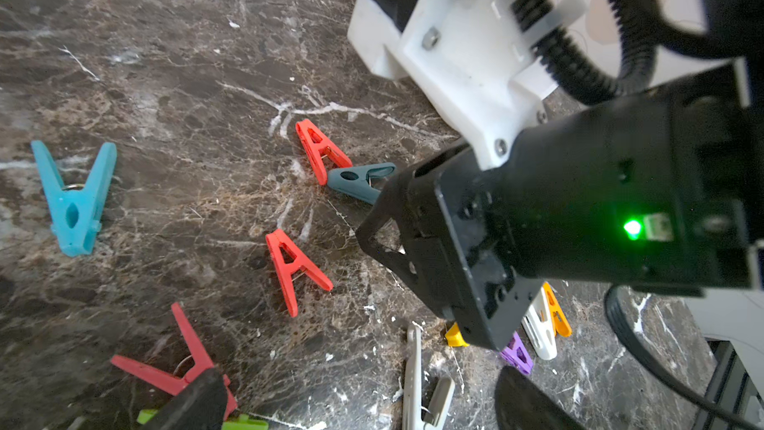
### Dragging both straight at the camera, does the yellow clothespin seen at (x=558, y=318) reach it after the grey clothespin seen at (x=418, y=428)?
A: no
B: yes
B

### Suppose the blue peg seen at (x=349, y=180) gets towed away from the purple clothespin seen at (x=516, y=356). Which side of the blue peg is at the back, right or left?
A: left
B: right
B

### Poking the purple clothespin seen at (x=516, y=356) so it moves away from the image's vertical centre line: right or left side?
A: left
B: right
A

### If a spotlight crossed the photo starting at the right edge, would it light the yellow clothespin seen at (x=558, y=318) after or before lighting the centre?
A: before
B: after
A

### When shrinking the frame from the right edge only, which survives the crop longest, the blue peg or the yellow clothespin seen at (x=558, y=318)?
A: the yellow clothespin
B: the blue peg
B

